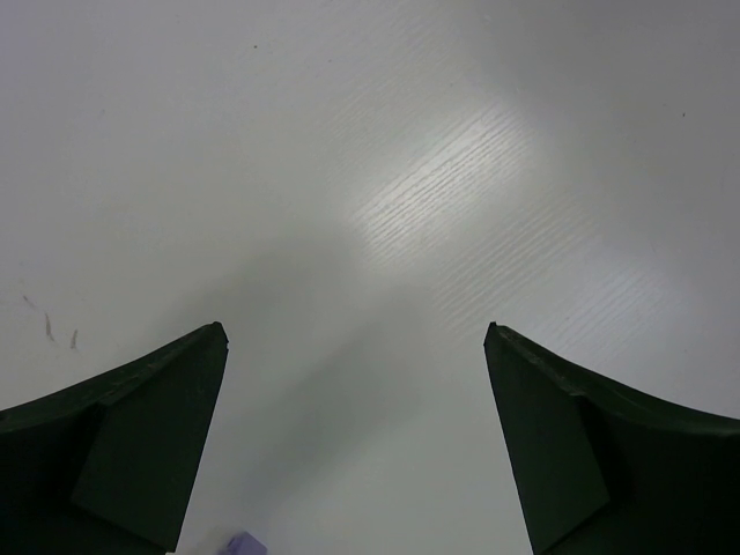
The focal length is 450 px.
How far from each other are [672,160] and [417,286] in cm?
19.1

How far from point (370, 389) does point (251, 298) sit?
3.84 inches

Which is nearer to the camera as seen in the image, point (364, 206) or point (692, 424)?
point (692, 424)

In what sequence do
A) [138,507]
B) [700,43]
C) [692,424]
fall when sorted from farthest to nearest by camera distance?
[700,43] → [138,507] → [692,424]

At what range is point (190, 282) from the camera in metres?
0.288

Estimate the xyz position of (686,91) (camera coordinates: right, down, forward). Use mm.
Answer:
(208, -124, 298)

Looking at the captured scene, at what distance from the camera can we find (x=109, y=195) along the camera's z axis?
282 mm

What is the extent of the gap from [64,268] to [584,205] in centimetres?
33.8

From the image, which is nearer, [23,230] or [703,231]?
[23,230]

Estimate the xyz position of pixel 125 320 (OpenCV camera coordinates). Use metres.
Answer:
(-0.159, 0.027, 0.288)

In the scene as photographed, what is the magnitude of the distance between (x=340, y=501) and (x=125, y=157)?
0.862 feet

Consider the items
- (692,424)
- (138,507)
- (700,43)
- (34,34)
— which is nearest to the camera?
(692,424)

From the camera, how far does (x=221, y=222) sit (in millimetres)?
287

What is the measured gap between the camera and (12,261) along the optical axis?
28.1 centimetres

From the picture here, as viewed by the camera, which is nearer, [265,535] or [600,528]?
[600,528]

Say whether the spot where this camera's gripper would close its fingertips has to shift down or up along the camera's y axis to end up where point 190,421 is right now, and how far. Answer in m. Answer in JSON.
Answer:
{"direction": "down", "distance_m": 0.020}

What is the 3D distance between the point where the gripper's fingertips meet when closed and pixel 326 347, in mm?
151

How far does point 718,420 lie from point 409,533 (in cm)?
28.2

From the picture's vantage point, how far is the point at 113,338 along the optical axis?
11.34 inches

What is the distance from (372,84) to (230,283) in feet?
0.511

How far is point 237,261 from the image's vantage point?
28.9 cm

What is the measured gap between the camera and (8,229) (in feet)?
0.918

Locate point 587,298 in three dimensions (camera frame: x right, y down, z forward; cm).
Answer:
(14.4, 1.4, 30.4)

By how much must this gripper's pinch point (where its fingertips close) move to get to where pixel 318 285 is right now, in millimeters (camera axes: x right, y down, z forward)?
(-29, -14, 144)

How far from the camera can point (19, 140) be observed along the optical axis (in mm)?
276

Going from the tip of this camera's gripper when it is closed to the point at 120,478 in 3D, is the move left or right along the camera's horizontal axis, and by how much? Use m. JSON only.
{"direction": "left", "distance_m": 0.043}

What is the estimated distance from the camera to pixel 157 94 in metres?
0.279
